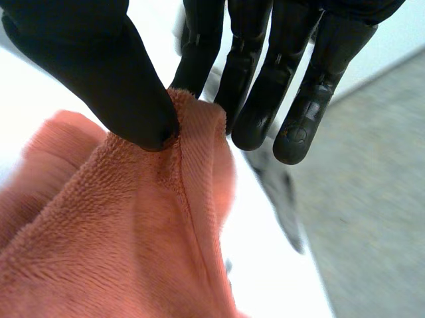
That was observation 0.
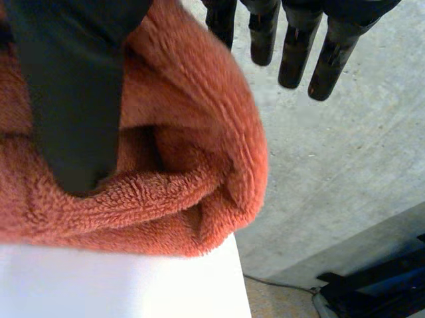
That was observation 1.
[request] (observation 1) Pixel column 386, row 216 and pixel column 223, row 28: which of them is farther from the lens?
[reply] pixel column 386, row 216
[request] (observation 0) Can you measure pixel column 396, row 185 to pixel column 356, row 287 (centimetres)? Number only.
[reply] 24.3
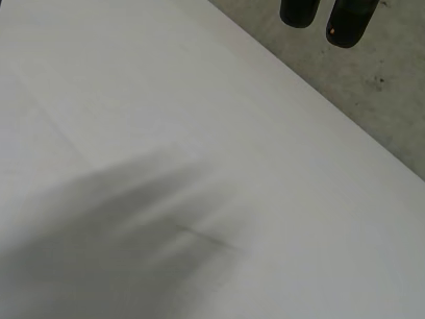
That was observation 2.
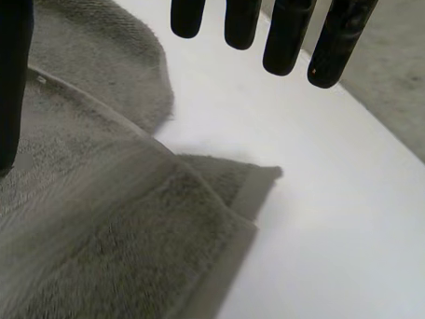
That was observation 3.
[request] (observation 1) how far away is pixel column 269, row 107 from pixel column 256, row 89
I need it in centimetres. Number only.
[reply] 5.9
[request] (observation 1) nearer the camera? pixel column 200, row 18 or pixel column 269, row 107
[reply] pixel column 200, row 18
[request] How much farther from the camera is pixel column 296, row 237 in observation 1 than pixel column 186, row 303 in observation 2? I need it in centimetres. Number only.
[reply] 74.9
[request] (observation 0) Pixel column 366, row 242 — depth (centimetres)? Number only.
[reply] 56.9
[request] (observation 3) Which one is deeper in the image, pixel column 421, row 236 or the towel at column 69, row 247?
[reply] pixel column 421, row 236
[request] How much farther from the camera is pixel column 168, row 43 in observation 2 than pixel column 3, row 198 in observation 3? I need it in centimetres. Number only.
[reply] 28.7
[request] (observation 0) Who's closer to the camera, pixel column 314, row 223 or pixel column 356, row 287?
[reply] pixel column 356, row 287
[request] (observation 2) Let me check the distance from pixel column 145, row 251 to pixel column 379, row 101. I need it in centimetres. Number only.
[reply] 55.9
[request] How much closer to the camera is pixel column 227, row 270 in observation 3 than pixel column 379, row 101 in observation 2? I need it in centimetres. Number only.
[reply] 43.3
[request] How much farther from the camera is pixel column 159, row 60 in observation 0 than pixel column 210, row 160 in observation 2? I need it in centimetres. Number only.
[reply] 13.6
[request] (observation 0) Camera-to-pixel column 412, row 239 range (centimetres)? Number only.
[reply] 52.1
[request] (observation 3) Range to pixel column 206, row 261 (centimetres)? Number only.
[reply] 24.1
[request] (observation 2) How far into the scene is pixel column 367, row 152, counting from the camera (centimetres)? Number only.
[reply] 61.4
